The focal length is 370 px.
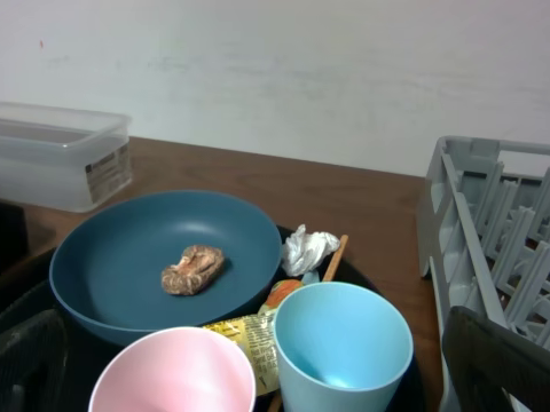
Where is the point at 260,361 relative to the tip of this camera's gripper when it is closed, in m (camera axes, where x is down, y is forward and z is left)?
(0.069, 0.152, 0.004)

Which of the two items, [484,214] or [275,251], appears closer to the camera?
[275,251]

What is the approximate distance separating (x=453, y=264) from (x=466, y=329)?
24.3 cm

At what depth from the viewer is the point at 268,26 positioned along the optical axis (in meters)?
0.558

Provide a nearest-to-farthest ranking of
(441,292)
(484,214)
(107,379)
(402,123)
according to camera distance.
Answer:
(107,379) → (441,292) → (484,214) → (402,123)

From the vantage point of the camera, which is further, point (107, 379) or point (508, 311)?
point (508, 311)

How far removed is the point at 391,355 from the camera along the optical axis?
0.746ft

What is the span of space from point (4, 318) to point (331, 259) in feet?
0.959

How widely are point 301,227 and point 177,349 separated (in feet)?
0.620

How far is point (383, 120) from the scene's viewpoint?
57.2cm

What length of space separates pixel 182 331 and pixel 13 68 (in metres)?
0.818

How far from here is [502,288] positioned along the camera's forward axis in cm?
35.8

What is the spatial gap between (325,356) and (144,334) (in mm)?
125

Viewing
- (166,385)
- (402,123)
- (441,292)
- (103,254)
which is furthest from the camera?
(402,123)

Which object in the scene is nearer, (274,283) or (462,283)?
(462,283)

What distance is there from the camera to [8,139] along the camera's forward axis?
42.0cm

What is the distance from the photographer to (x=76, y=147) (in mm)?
413

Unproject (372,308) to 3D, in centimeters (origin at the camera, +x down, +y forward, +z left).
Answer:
(6.4, 23.7, -6.1)

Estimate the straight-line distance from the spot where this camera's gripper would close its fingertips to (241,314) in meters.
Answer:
0.183

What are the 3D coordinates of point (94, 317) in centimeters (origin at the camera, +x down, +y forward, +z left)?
(9.3, 30.2, 15.1)

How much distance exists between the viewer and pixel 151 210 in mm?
405

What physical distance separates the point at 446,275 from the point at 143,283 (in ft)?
0.873

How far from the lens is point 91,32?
649 millimetres

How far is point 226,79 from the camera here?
0.617 metres

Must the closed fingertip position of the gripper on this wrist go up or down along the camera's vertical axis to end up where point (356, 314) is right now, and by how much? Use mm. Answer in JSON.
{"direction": "down", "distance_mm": 36}

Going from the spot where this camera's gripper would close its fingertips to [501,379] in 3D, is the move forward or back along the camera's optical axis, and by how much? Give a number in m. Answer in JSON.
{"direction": "back", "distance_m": 0.018}

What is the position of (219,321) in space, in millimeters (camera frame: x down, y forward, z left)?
(82, 262, 40)
